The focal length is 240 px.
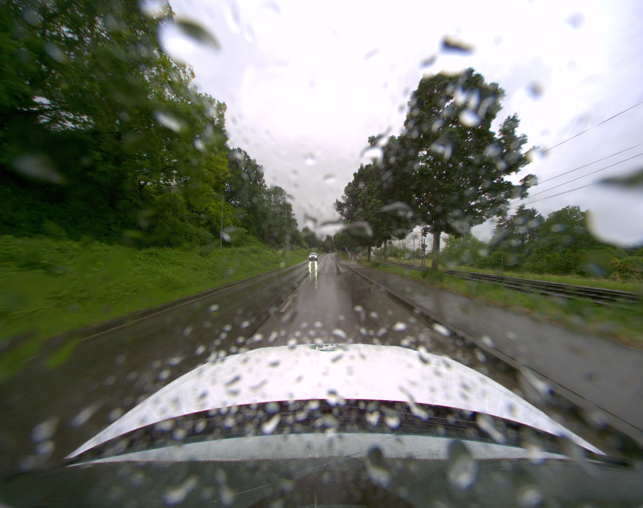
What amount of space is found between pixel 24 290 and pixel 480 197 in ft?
49.8

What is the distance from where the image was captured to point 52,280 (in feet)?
19.9

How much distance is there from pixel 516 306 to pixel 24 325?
10399 millimetres

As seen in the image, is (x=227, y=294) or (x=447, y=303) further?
(x=227, y=294)

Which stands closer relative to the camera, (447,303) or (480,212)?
(447,303)

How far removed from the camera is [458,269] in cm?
3198

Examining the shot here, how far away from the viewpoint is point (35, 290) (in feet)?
18.2

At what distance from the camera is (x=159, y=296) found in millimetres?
7495

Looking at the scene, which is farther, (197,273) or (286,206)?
(286,206)

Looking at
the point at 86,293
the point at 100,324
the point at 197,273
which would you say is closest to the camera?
the point at 100,324

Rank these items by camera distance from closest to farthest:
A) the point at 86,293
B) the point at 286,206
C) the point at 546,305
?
the point at 546,305 → the point at 86,293 → the point at 286,206

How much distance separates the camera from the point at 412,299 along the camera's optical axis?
7.24 m

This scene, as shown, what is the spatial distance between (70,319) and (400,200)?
456 inches

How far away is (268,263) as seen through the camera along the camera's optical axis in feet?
81.2

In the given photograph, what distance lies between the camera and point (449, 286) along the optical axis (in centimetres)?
895

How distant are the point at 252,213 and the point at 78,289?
111 feet

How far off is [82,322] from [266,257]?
839 inches

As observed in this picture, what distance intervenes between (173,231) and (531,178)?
895 inches

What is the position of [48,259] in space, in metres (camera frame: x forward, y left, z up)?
(6.24, 7.21, -0.17)

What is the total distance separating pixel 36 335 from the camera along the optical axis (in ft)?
13.6

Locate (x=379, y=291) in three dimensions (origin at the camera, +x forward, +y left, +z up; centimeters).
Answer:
(966, -217, -155)

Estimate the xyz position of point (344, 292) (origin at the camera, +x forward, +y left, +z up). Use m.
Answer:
(9.61, -0.76, -1.58)

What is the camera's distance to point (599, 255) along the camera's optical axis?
27.5 meters
